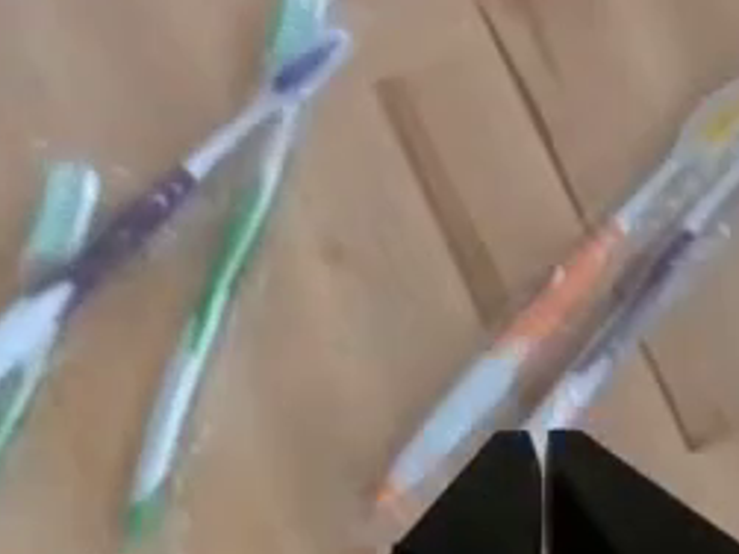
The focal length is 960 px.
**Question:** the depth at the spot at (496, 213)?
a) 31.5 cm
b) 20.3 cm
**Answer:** a

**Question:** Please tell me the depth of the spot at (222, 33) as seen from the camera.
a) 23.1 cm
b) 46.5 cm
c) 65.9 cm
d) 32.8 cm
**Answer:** d

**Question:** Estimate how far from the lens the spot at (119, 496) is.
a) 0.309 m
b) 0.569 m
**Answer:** a

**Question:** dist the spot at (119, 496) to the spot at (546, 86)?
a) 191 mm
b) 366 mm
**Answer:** a

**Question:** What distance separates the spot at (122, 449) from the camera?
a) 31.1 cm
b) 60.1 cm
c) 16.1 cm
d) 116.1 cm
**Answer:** a

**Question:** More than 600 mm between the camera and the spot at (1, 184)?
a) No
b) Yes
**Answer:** a

